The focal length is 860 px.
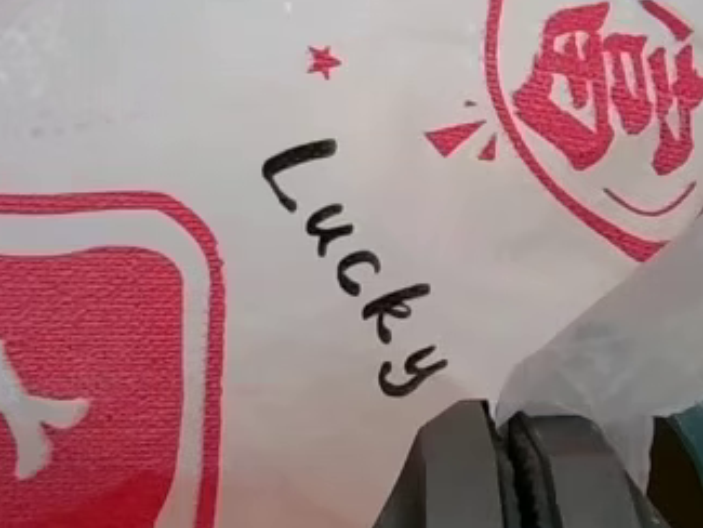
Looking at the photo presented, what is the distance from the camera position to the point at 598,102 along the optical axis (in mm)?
153

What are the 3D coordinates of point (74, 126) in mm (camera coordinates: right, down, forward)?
(-42, -21, 140)

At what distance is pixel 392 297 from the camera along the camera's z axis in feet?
0.437

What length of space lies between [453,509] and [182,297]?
0.070 meters

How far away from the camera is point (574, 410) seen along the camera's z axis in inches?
3.69

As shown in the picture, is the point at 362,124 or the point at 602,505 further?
the point at 362,124

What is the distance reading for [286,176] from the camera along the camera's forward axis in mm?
139

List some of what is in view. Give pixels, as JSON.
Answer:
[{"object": "printed film", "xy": [52, 280]}]

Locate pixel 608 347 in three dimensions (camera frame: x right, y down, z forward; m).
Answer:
(0.030, 0.010, 0.097)

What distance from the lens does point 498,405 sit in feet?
0.307

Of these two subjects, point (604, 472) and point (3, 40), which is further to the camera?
point (3, 40)

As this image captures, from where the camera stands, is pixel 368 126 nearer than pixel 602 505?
No

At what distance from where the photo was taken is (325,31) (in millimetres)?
152

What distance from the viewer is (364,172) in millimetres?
141

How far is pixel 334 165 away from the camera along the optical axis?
141 millimetres

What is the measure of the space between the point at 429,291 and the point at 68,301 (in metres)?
0.053

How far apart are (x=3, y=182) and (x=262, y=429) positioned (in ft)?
0.176

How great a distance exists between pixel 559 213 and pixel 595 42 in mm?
38
